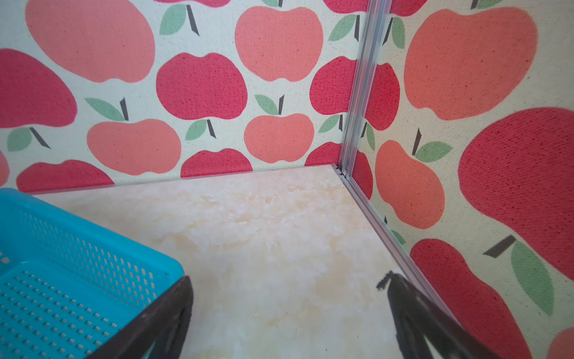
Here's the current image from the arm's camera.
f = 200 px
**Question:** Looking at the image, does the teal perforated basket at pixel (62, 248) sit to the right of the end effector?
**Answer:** No.

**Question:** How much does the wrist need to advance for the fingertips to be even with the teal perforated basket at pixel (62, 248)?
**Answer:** 14.2 cm.

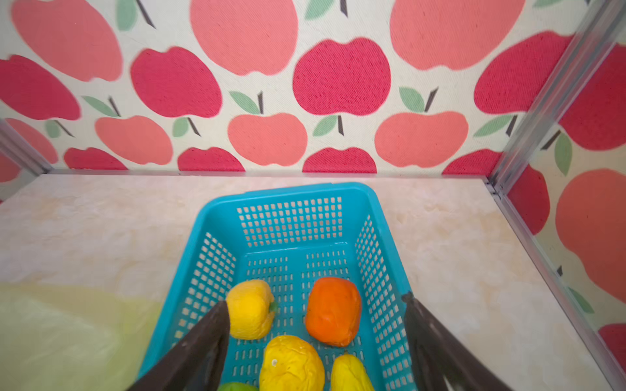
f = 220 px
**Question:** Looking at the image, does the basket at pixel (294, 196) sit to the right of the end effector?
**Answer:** No.

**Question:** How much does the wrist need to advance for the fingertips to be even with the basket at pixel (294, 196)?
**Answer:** 23.6 cm.

